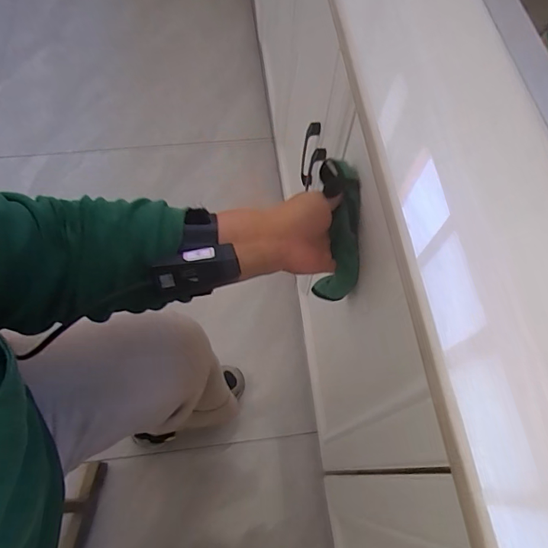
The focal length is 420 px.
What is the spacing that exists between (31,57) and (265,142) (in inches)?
27.56

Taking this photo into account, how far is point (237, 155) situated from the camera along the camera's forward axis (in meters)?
1.110

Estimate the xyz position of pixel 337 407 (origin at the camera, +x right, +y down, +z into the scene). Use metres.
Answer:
(0.129, 0.272, 0.867)

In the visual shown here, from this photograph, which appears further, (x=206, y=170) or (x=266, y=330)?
(x=206, y=170)

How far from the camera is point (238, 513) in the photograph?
83.1 centimetres

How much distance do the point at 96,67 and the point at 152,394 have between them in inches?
40.22

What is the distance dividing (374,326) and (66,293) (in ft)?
2.078

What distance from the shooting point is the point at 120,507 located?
2.631 ft

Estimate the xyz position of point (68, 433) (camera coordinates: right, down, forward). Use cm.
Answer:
(-23.0, 17.9, 47.7)

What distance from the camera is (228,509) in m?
0.832

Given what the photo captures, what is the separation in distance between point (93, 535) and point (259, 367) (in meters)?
0.429

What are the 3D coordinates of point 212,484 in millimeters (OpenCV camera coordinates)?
(-121, 416, 838)

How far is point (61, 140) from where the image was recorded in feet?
3.458

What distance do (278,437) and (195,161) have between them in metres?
0.704

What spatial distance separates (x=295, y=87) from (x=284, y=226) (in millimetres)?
1109

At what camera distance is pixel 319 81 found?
1.317 m

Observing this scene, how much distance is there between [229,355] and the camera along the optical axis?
0.934m

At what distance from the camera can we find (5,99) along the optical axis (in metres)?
1.076

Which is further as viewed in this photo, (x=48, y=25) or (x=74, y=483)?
(x=48, y=25)

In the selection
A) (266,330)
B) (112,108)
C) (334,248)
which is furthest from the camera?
(112,108)

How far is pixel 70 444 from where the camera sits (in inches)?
19.00

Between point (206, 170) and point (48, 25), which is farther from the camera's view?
point (48, 25)

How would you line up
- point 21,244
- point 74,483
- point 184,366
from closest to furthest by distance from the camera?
point 21,244 → point 184,366 → point 74,483
